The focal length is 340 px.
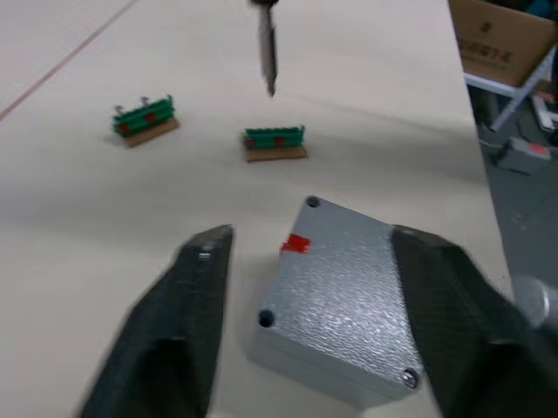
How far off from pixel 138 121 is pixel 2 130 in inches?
3.57

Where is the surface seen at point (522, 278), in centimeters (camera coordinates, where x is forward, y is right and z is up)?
(34.1, 24.4, -6.9)

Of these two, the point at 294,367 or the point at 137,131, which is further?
the point at 137,131

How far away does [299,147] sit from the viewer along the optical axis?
0.852 feet

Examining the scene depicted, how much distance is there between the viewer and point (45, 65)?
279 mm

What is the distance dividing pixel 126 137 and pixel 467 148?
0.916 ft

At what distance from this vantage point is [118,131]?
0.239 meters

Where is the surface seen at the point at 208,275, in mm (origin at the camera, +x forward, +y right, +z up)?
(70, -14, -14)

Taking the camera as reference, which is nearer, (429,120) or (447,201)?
(447,201)

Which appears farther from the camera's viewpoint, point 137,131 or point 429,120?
point 429,120

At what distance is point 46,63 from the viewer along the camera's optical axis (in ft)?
0.923

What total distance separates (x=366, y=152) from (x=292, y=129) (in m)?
0.065

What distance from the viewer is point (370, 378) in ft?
0.426

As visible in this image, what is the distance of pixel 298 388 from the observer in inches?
6.50

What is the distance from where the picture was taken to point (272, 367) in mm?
162

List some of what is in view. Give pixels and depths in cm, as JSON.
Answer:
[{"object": "lid", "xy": [349, 300], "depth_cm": 14.2}]

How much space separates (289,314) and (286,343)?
0.011 metres

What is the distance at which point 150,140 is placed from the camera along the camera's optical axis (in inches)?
9.72
